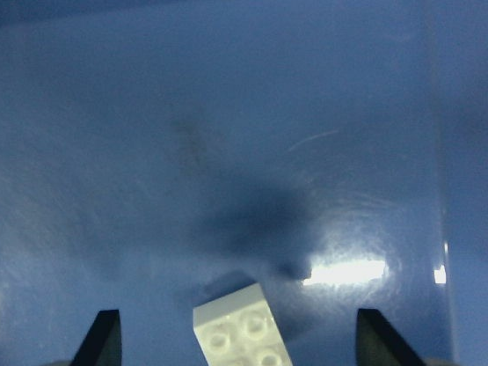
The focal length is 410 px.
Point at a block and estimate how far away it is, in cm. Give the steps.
Location: (235, 327)
Opposite edges: (204, 354), (276, 325)
Apparent size = √((276 - 204)² + (354 - 325)²) = 78 px
Real size ≈ 3.1 cm
Distance = focal length × real size / apparent size = 410 × 3.1 / 78 = 16.3 cm
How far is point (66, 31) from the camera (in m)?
0.170
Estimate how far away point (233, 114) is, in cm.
17.4
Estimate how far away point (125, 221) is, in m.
0.178
